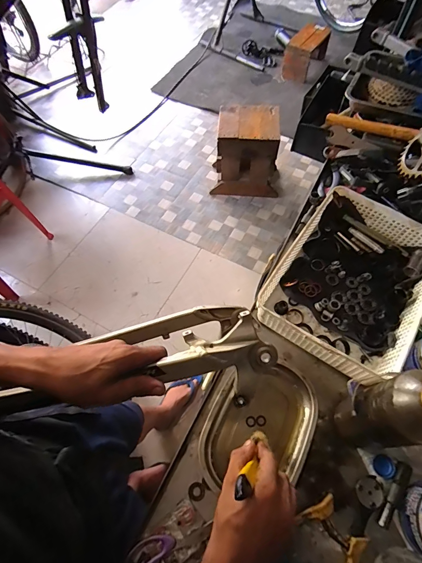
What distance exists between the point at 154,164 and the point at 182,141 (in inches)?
10.83

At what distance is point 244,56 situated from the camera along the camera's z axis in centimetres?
243.3

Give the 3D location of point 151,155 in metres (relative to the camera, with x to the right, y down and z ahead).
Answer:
(-0.375, -0.802, 2.036)

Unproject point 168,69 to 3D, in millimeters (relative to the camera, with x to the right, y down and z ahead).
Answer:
(-321, -1616, 2434)

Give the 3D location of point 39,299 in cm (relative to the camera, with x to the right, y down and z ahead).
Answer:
(-83.2, 8.4, 158.2)

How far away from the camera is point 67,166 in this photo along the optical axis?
195.4 cm

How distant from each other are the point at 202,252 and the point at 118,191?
0.65 m

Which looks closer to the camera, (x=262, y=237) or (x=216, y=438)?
(x=216, y=438)

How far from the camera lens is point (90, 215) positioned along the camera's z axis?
184.3 cm

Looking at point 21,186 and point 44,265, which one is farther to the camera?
point 21,186

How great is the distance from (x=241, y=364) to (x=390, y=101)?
79.5cm

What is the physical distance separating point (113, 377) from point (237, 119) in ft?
4.96

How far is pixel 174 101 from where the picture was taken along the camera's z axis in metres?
2.26

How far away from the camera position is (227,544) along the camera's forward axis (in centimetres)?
36.5

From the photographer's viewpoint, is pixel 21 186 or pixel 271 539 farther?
pixel 21 186

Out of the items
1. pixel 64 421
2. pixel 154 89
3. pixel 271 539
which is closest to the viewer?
pixel 271 539

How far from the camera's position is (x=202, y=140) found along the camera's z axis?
208.5cm

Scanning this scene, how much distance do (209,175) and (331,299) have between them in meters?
1.51

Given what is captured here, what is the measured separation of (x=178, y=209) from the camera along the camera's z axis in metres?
1.84

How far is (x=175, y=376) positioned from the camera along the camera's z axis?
38.7cm

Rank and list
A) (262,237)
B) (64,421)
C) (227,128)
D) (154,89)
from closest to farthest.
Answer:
(64,421), (227,128), (262,237), (154,89)

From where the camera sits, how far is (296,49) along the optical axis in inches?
84.22

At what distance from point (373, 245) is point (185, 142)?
1721mm
